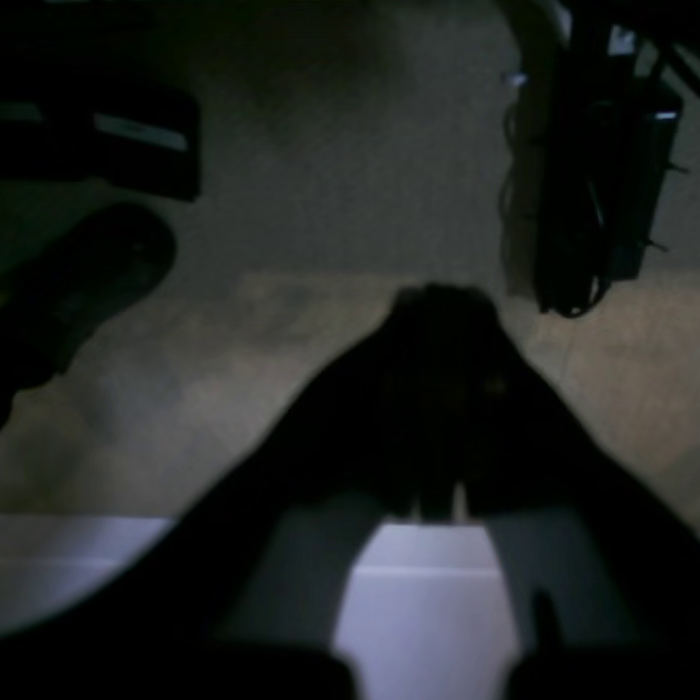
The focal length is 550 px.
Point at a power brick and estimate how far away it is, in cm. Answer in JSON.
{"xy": [602, 181], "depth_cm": 58.6}
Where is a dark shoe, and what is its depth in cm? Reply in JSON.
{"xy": [93, 262], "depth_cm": 67.8}
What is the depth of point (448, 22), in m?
0.549
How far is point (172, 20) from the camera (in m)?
0.557
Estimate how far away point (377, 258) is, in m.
0.731
